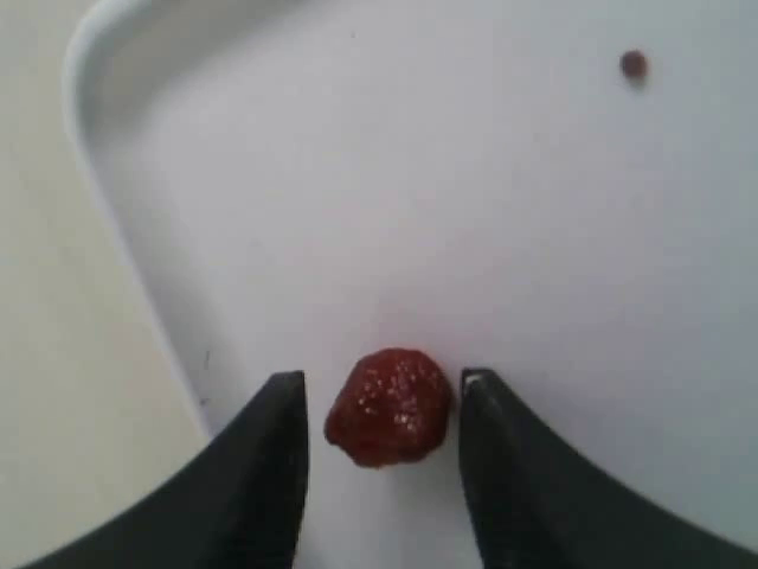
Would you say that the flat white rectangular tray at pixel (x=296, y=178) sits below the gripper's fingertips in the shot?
No.
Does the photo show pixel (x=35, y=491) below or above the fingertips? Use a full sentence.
In the photo, pixel (x=35, y=491) is below the fingertips.
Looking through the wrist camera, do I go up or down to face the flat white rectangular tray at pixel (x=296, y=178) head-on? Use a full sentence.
From the wrist cam's viewpoint, getting the tool on the flat white rectangular tray means going up.
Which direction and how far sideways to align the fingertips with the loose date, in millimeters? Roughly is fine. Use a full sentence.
With respect to the gripper tips, the lateral displacement of the loose date is 1 mm right.
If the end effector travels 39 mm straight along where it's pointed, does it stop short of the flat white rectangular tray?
No.
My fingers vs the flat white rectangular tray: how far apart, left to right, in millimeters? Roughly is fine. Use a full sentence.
Measured left/right from the fingertips, the flat white rectangular tray sits 20 mm left.
